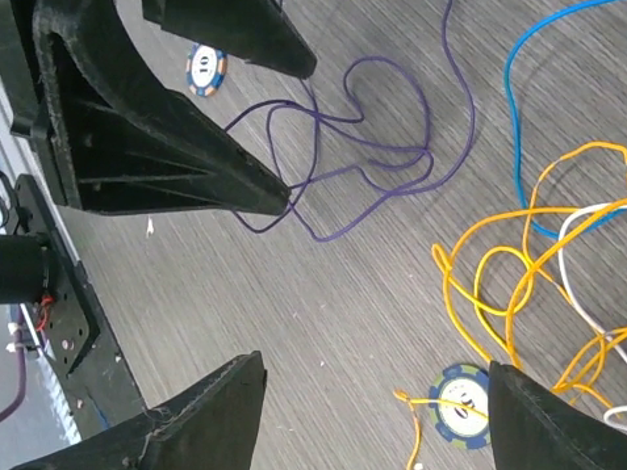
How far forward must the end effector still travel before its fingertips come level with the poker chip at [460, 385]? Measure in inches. 2.4
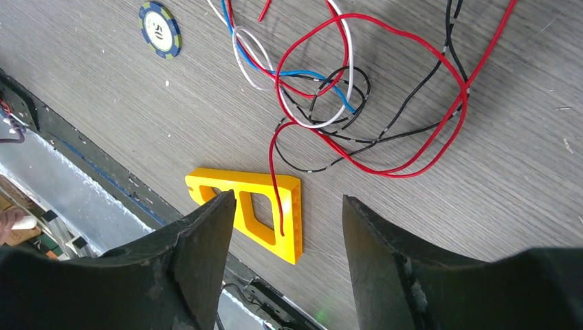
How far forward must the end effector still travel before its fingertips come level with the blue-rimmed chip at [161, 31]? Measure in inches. 5.2
